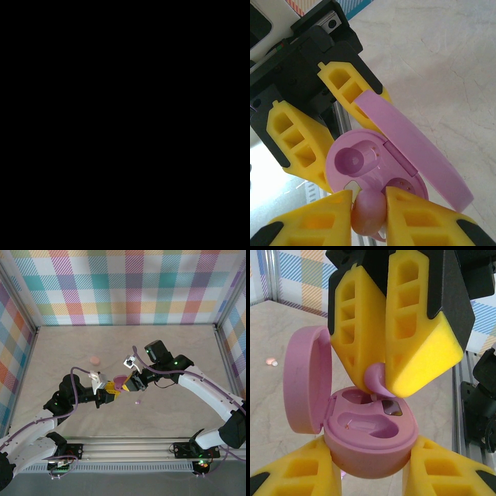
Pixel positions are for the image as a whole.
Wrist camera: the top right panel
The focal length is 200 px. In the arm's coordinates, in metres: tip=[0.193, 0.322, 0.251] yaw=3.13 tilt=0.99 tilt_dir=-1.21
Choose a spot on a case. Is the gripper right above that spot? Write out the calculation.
Case: pixel (358, 161)
Spot straight below the gripper: (368, 199)
Gap right in the picture ≈ -0.009 m
Gap up in the picture ≈ 0.020 m
Picture right, in the arm's axes = (cos(yaw), sin(yaw)) = (cos(3.13), sin(3.13)) = (-1.000, 0.012)
Picture up, in the arm's axes = (-sin(yaw), cos(yaw)) = (-0.012, -1.000)
Move = gap right × picture right + gap up × picture up = -0.009 × (-1.000, 0.012) + 0.020 × (-0.012, -1.000) = (0.009, -0.020) m
Goal = tip + move = (0.193, 0.322) + (0.009, -0.020) = (0.202, 0.302) m
Length of the move = √(0.009² + (-0.020)²) = 0.022 m
Lined up (within 0.02 m)? 0.022 ≥ 0.02, so no
